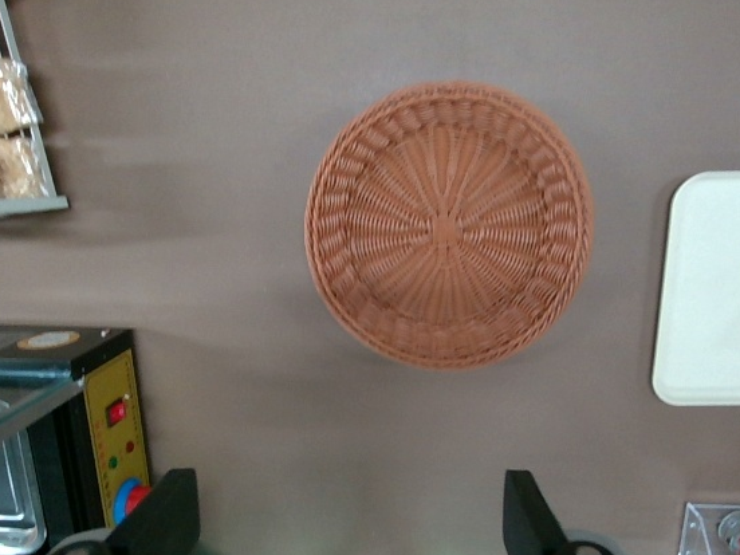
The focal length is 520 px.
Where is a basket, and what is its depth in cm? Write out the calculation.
Pixel: (448, 233)
Opposite edges: (306, 225), (591, 225)
Size in the image = 591 - 306 = 285 px
Actual size ≈ 28.7 cm
Depth = focal length · actual size / size in the image = 520 · 28.7 / 285 = 52.4 cm
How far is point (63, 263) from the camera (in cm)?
62.3
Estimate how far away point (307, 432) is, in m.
0.660
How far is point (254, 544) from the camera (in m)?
0.710
